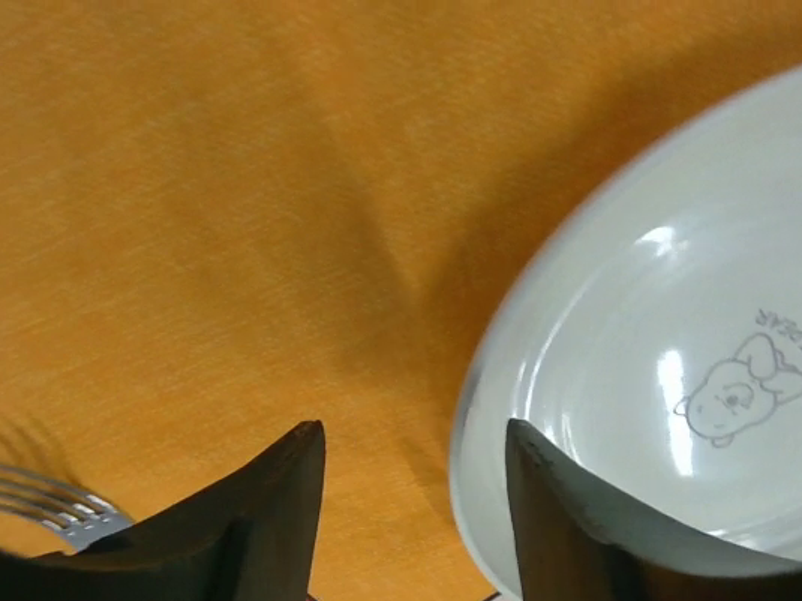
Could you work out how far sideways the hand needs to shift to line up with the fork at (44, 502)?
left: 4.6 in
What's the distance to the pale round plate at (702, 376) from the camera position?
~7.0 in
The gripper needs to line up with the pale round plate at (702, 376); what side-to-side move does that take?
right: 3.5 in
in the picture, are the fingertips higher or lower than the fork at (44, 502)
higher
